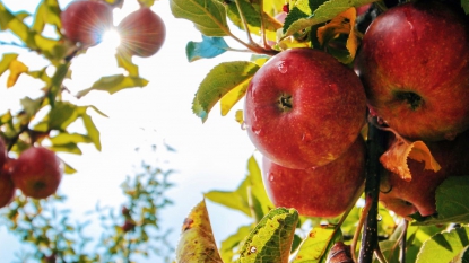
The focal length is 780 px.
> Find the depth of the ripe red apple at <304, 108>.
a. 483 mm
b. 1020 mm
a. 483 mm
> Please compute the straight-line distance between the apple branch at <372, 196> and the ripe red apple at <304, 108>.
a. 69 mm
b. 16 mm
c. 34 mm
a. 69 mm
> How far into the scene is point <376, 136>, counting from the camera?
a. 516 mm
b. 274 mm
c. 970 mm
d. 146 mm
a. 516 mm
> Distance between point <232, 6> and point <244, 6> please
14 mm.
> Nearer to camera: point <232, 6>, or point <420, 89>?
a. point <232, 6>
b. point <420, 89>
b. point <420, 89>
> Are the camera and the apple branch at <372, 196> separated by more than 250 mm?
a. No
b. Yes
b. Yes
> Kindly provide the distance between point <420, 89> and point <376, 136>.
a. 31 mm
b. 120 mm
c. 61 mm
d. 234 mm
c. 61 mm
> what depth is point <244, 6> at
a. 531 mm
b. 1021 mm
a. 531 mm
